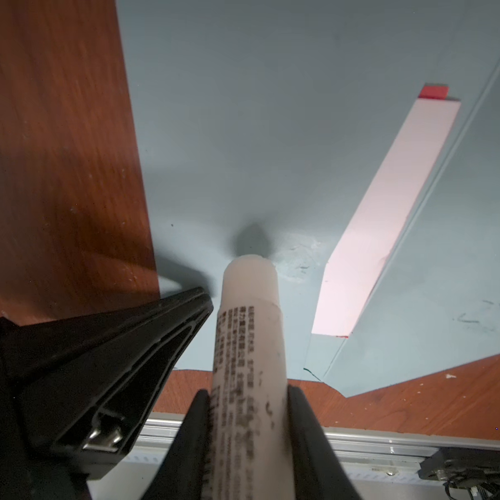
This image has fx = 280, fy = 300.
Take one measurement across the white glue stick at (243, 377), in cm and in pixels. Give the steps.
Real size ≈ 2.3 cm
Edges: (213, 377), (286, 377)
Size in pixels = 286 - 213 = 73 px
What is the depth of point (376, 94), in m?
0.089
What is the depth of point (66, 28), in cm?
8.2
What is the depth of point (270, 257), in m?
0.135
